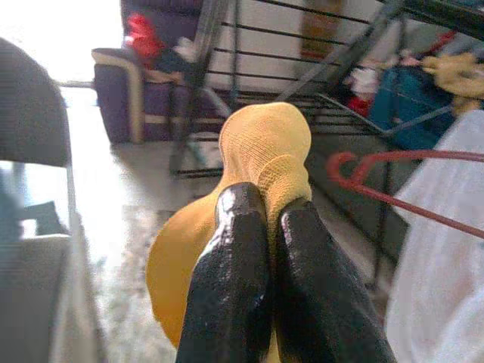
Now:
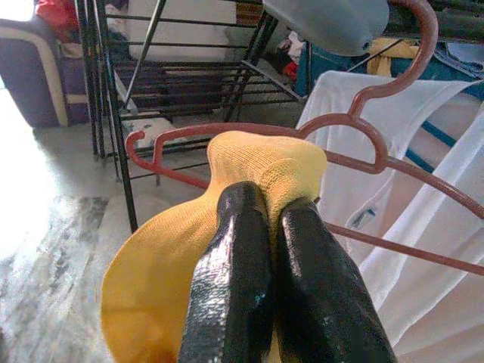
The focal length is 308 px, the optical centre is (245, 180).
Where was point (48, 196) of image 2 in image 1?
[128, 205]
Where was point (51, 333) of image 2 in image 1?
[142, 334]
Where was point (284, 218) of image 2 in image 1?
on the gripper
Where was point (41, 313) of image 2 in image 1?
[132, 314]
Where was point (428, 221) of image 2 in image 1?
out of view
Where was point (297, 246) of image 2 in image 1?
on the gripper
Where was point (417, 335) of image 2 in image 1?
out of view
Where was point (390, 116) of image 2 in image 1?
out of view
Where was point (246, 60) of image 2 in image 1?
[322, 93]
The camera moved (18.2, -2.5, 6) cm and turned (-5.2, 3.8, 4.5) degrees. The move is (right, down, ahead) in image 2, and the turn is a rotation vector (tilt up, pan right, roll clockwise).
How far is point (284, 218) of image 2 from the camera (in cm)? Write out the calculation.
In image 1: it moves with the camera, so can't triangulate
Depth ≈ 7.2 cm
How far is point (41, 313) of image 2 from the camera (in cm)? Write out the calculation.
In image 1: (132, 314)
Lens distortion: small
Corrected for the turn = (132, 314) rotated by (5.2, -3.8, -4.5) degrees = (123, 294)
Disparity in x = 123 − 41 = 82 px
Pixels from centre = 123 − 245 = -122 px
Depth = (focal length × move right − pixels from centre × move ahead) / disparity = (308 × 18.2 − (-122) × 6) / 82 = (5605.6 − (-732)) / 82 = 6337.6 / 82 = 77.3 cm
